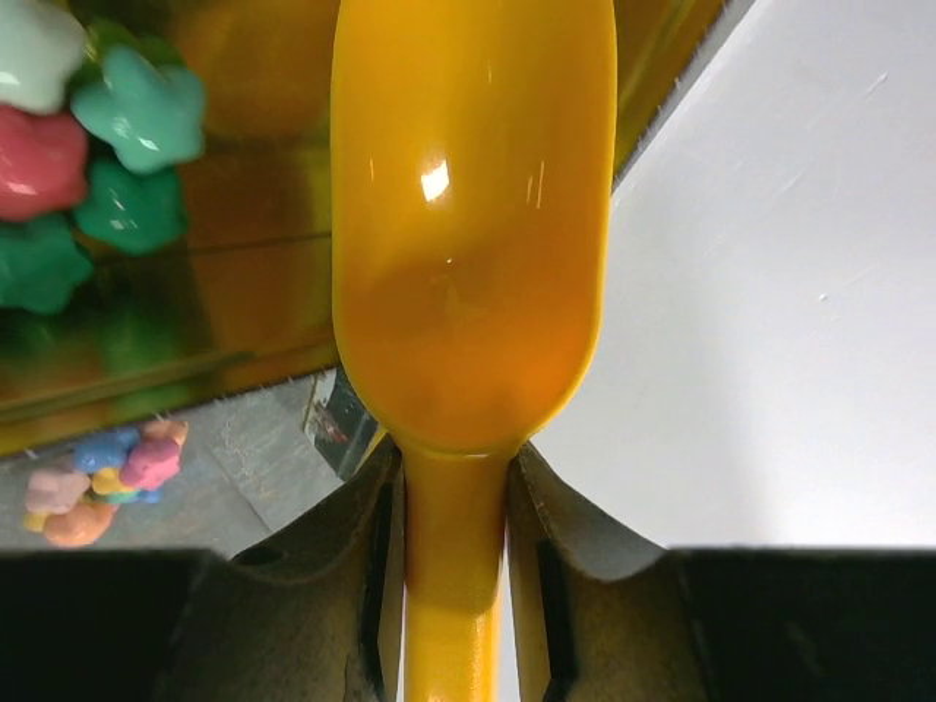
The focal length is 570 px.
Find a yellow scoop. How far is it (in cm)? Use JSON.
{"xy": [473, 106], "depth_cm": 10.8}
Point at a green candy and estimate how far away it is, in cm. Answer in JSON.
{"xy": [44, 263], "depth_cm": 12.0}
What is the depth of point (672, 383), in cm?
61.3
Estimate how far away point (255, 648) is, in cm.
4.7
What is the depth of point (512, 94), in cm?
10.8
